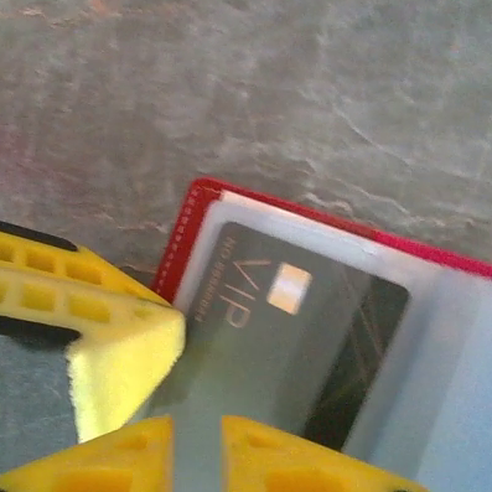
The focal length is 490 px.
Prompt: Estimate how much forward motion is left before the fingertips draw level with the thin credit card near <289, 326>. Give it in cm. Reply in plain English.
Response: Something like 3.5 centimetres.

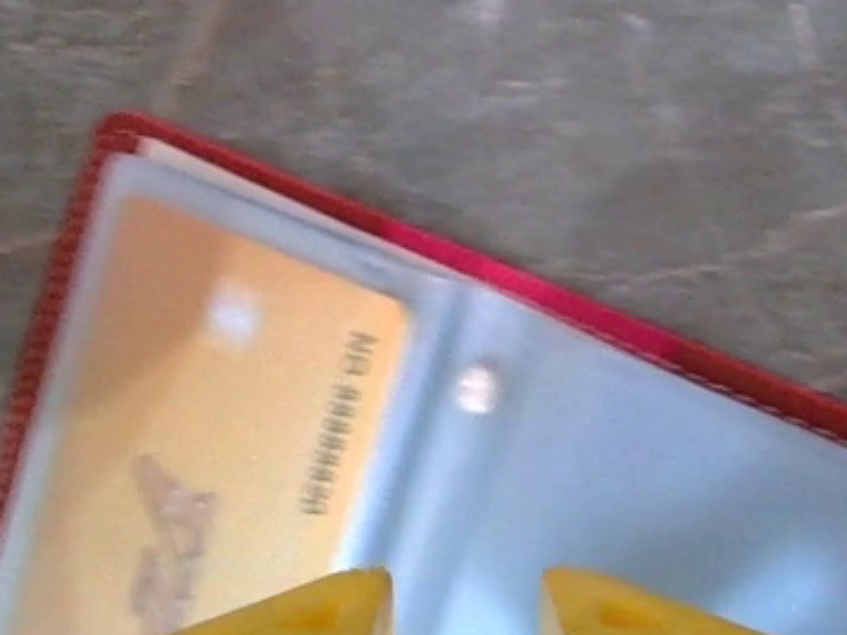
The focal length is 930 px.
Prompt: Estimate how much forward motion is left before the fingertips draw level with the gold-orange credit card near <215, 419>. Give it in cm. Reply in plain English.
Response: Something like 3.7 centimetres.

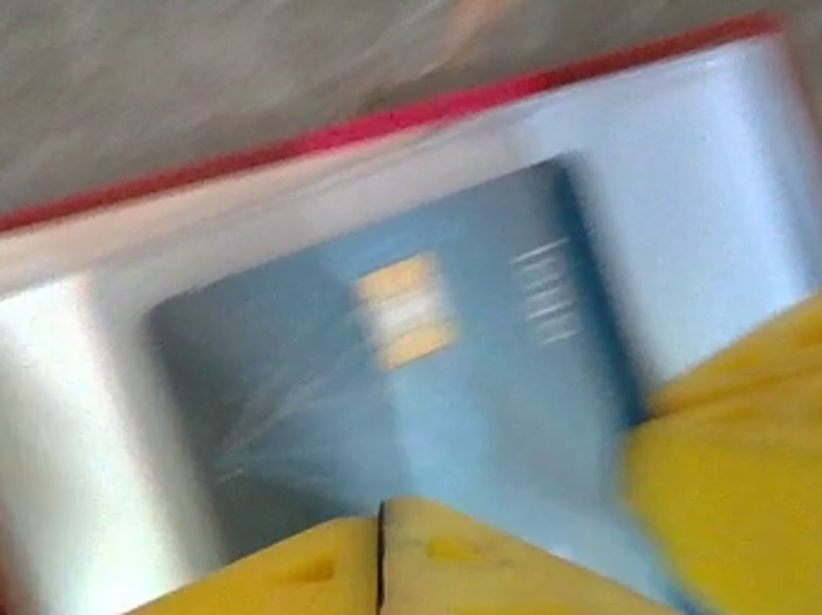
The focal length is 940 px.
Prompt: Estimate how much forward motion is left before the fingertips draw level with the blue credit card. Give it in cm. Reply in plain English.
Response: Something like 2.0 centimetres.

